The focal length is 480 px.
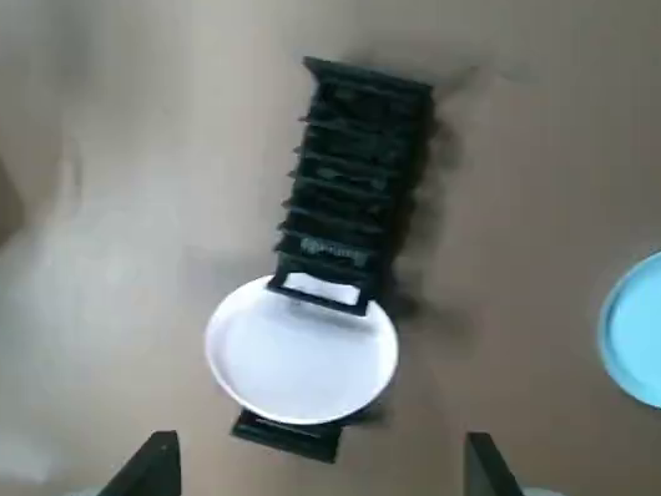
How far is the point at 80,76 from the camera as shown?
0.556m

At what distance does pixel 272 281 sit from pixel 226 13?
28.4 cm

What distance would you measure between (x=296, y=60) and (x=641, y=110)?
1.153ft

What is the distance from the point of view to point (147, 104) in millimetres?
549

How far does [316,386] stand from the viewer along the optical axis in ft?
1.490

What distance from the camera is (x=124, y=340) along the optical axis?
61.5cm

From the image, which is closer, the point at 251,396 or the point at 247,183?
the point at 251,396

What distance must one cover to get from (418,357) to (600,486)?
10.66 inches

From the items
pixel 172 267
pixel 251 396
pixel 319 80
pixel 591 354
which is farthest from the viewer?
pixel 172 267

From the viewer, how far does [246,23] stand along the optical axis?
515 mm

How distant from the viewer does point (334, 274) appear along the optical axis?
0.509 meters

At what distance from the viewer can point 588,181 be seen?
19.17 inches

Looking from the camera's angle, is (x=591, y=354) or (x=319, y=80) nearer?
(x=319, y=80)

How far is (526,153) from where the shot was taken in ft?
1.615

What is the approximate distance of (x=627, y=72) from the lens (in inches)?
18.20

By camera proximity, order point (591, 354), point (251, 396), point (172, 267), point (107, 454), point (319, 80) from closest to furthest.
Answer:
point (251, 396) < point (319, 80) < point (591, 354) < point (172, 267) < point (107, 454)

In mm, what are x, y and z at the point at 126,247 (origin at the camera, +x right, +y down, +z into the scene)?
(-243, 0, 588)

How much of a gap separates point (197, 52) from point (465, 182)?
0.318 m

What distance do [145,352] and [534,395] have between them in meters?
0.476

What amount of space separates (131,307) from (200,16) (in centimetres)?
34.4

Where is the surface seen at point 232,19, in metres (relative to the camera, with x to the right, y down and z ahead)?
(-0.102, -0.239, 0.517)

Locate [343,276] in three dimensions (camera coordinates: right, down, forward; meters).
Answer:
(0.014, 0.030, 0.508)
